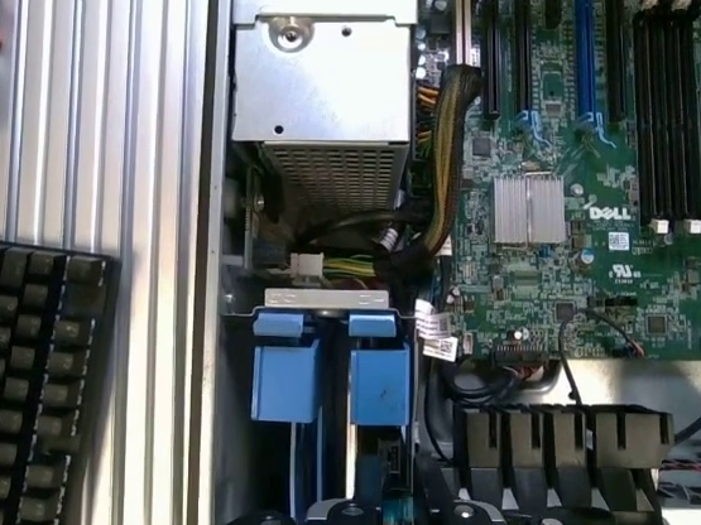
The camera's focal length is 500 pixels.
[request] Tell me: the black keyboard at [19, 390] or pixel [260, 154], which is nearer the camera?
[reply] Pixel [260, 154].
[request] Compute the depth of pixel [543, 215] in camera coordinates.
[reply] 11.9 inches.
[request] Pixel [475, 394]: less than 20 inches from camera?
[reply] Yes.
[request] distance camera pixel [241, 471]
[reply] 7.3 inches.
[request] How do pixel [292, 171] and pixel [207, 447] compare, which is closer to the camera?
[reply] Pixel [207, 447].
